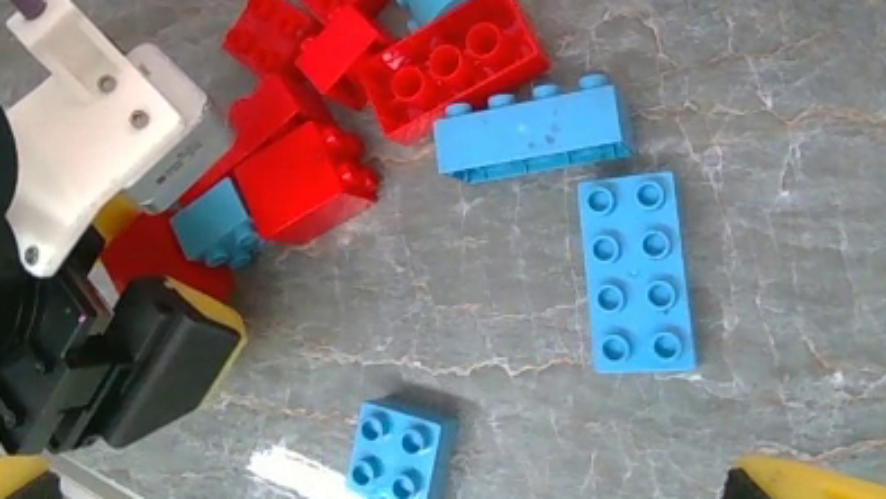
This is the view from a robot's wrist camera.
Q: Quick check: is the light-blue studded plastic brick at (642, 331) less than 0.02 m wide? Format: JSON
A: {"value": false}
Q: What displacement of the eight-stud light blue brick at (558, 129), in camera-frame left/right, up/down and forward/back, would make it coincide with the light-blue studded plastic brick at (642, 331)? Use metres. Count right and up and forward as positive. Format: JSON
A: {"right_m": 0.027, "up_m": -0.066, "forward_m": -0.002}
